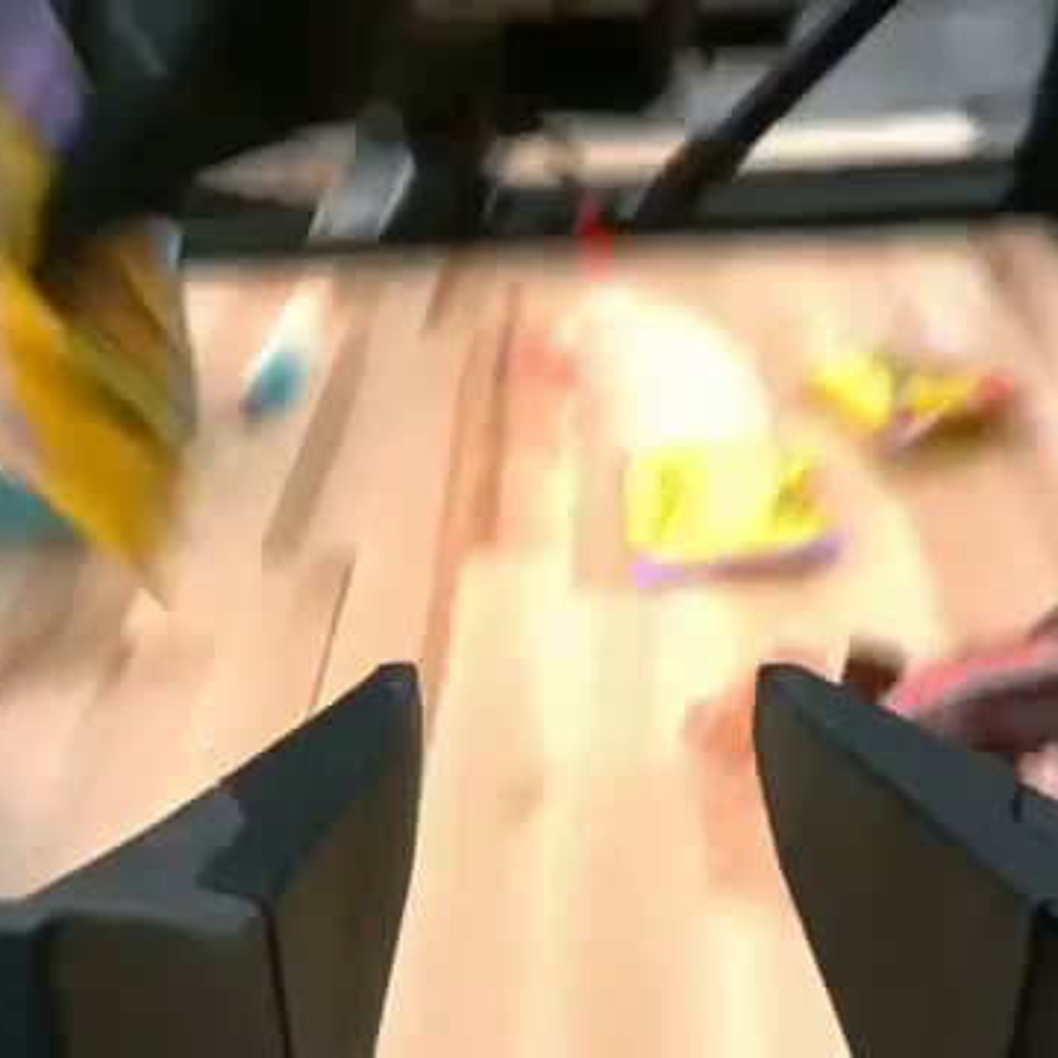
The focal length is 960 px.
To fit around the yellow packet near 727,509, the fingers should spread 76 mm.
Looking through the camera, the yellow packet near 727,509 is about 392 mm away.
